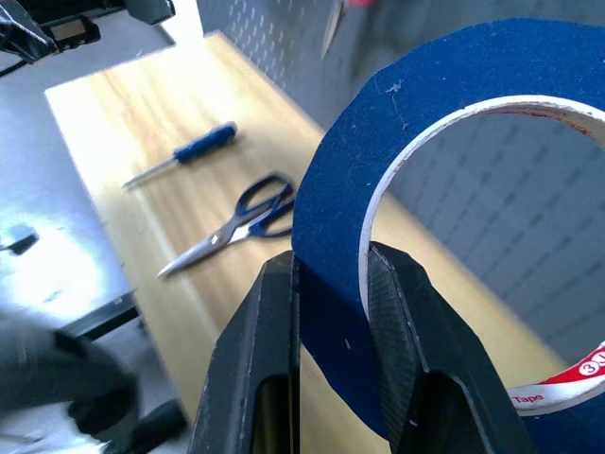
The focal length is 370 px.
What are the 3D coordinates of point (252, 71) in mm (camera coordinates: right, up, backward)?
(-66, 238, -567)

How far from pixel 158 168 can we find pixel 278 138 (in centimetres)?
15.6

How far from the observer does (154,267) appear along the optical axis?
1.273 feet

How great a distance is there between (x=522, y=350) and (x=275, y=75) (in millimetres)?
452

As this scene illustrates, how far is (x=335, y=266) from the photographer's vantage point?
9.3cm

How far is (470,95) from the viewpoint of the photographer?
95mm

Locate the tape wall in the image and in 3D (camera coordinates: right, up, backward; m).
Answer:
(331, 170), at (0.009, 0.015, -0.097)

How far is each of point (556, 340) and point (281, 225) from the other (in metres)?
0.277

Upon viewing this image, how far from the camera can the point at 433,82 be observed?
3.77 inches

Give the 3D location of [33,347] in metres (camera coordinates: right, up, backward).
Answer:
(-0.294, -0.135, -0.411)

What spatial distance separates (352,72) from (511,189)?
0.204 meters

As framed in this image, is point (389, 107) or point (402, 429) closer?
point (402, 429)

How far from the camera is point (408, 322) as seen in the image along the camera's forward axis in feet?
0.219

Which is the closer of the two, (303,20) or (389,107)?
(389,107)

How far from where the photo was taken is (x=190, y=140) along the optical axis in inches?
19.24

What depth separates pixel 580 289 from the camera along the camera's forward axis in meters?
0.274

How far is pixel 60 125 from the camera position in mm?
513

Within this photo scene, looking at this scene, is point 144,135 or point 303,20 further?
point 144,135
